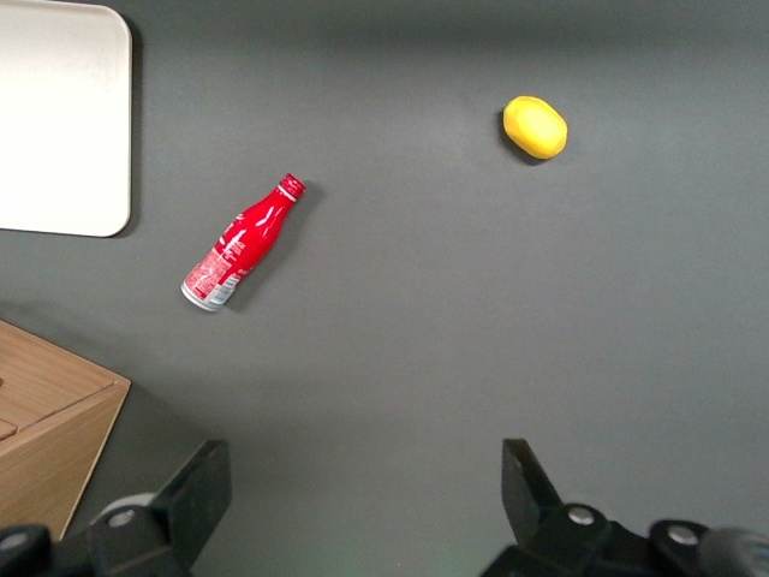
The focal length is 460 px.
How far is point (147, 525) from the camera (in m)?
0.095
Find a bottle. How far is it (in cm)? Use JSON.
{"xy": [252, 233], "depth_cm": 52.5}
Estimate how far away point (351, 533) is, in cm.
61.8
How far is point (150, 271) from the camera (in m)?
0.579
